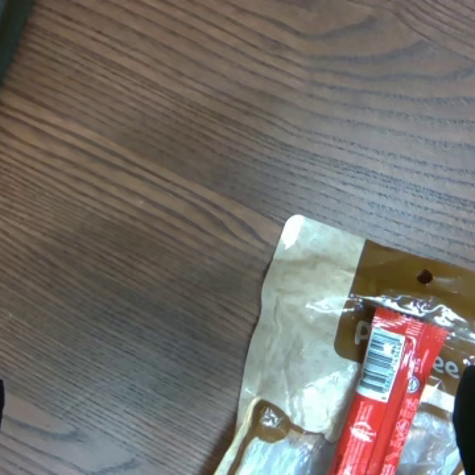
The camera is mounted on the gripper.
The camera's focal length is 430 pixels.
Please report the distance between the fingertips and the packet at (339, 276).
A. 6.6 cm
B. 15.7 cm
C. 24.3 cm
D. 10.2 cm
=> B.
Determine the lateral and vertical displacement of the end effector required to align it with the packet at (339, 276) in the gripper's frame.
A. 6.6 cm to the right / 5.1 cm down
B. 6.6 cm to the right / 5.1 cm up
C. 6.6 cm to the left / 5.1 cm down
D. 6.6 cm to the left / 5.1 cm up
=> A.
